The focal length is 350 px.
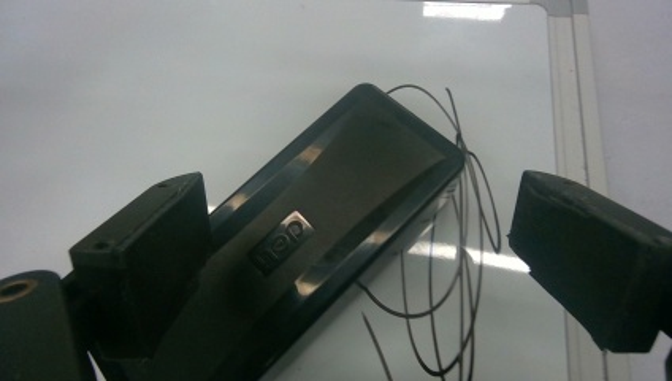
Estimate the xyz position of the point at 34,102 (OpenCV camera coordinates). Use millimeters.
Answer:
(-164, -48, 187)

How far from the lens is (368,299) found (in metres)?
0.128

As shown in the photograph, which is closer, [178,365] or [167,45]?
[178,365]

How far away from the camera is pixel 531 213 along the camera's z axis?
0.276ft

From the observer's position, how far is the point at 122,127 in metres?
0.172

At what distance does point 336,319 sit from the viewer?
0.126m

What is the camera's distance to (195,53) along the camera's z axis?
0.185 meters

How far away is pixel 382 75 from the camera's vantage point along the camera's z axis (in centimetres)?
16.5

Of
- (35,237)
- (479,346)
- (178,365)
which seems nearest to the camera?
(178,365)

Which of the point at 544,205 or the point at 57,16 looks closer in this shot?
the point at 544,205

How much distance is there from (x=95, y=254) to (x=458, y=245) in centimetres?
11.5

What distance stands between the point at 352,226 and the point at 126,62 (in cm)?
16.7

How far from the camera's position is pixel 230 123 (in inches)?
6.52

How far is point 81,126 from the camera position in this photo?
0.176 m

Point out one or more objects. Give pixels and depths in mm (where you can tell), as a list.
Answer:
- eraser (317, 229): 107 mm
- thin looped wire (463, 262)

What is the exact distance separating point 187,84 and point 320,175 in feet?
0.353

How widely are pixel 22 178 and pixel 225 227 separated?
0.133m

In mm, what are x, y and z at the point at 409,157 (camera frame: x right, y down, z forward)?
(24, -11, 113)
